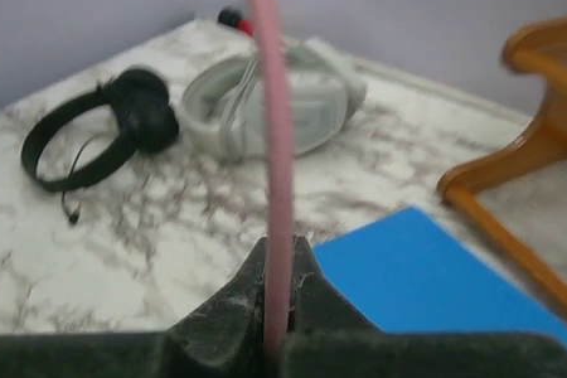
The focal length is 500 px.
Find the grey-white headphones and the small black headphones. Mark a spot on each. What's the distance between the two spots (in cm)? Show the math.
Grey-white headphones: at (236, 102), depth ≈ 52.1 cm
Small black headphones: at (137, 98), depth ≈ 54.3 cm
Difference across the image ≈ 11.2 cm
Depth difference = 54.3 - 52.1 = 2.2 cm
Straight-line distance = sqrt(difference across the image^2 + depth difference^2) = sqrt(11.2^2 + 2.2^2) = 11.4 cm
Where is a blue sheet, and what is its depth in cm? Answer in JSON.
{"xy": [398, 269], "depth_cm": 42.9}
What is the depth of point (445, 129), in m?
0.601
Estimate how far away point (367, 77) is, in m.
0.699
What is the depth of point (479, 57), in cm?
62.8
